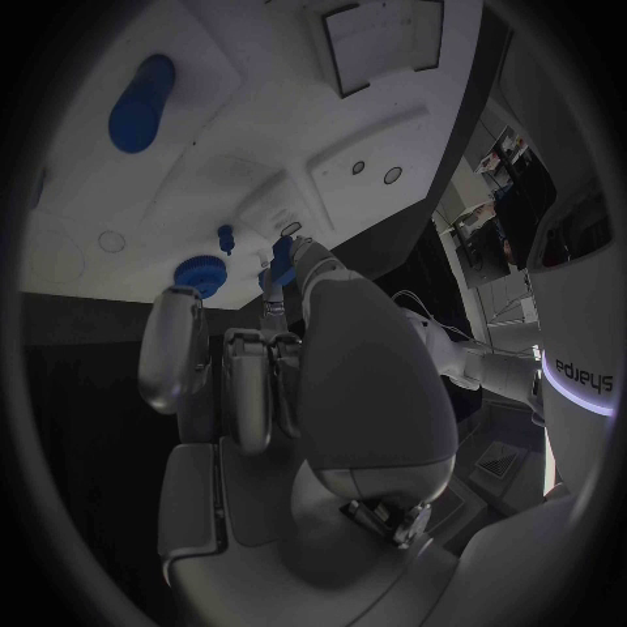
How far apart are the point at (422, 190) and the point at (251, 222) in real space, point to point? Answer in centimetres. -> Roughly 24 centimetres
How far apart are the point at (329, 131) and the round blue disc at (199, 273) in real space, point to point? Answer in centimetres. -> Roughly 16 centimetres
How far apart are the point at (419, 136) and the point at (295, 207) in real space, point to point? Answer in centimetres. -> Roughly 13 centimetres
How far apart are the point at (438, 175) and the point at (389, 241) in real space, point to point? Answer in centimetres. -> Roughly 17 centimetres
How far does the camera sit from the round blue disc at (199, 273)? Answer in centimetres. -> Roughly 16 centimetres
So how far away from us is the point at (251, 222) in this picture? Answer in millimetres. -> Roughly 146 millimetres
